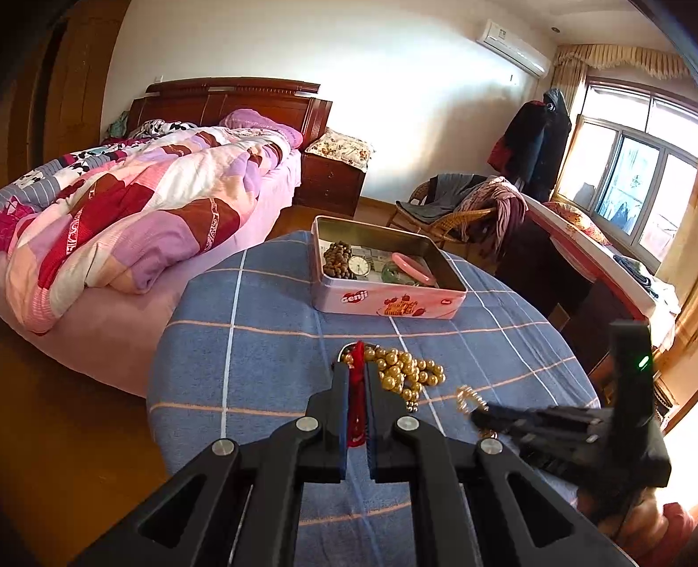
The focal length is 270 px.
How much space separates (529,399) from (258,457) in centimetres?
32.0

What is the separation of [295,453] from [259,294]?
9.70 inches

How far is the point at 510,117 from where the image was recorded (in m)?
2.043

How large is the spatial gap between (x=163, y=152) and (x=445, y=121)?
232.5 centimetres

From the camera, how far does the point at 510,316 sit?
0.393 m

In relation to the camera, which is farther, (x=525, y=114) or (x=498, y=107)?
(x=498, y=107)

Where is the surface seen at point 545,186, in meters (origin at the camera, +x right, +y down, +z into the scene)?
(1.619, -0.837, 1.731)

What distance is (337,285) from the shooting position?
0.284m

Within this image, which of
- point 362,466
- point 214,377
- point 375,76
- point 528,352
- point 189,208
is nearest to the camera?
point 362,466

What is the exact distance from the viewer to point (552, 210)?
130.0cm

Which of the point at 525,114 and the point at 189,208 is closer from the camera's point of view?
the point at 189,208

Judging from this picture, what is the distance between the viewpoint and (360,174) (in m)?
2.065

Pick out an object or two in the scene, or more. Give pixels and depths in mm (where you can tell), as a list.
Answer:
- wooden bead bracelet (338, 259)
- open pink tin (388, 302): 314 mm
- patchwork quilt (129, 216): 441 mm
- pink bangle (414, 267)
- watch (360, 266): 365 mm
- blue checked tablecloth (262, 331): 251 mm

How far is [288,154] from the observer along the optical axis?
5.387 ft

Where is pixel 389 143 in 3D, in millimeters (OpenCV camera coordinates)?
(368, -1295, 2262)

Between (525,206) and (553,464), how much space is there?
1.418m

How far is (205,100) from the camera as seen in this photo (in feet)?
5.735

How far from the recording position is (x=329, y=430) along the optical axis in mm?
70
